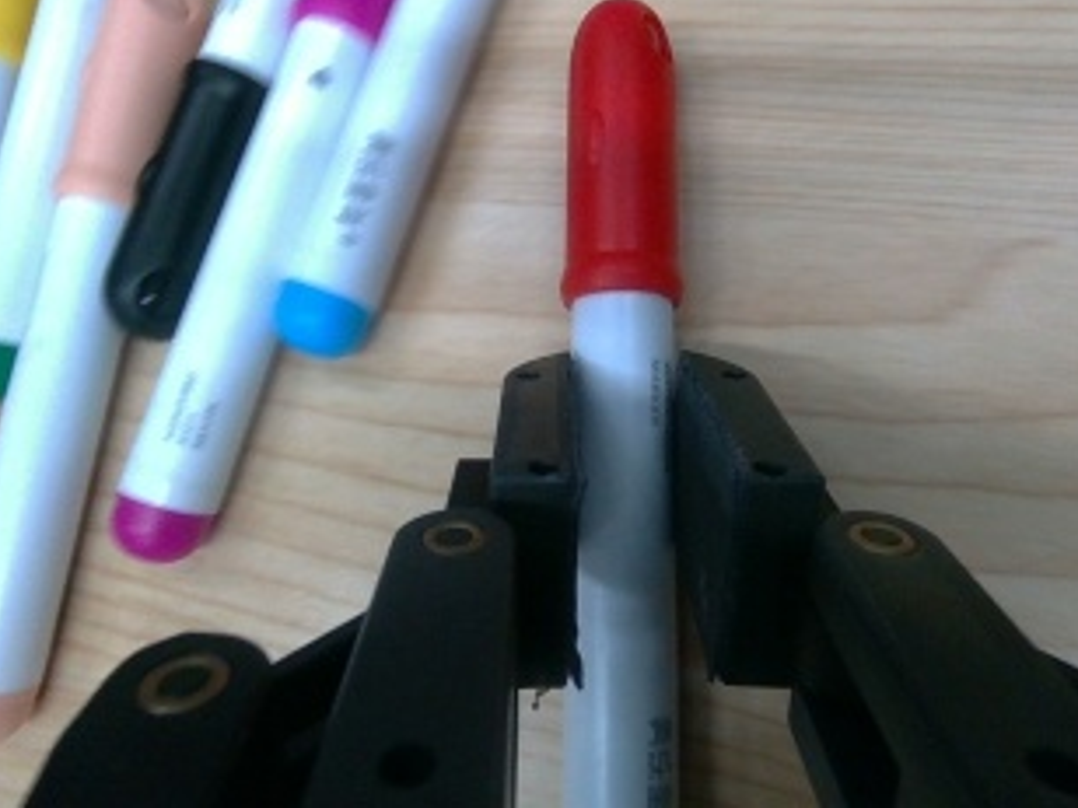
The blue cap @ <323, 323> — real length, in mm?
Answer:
14mm
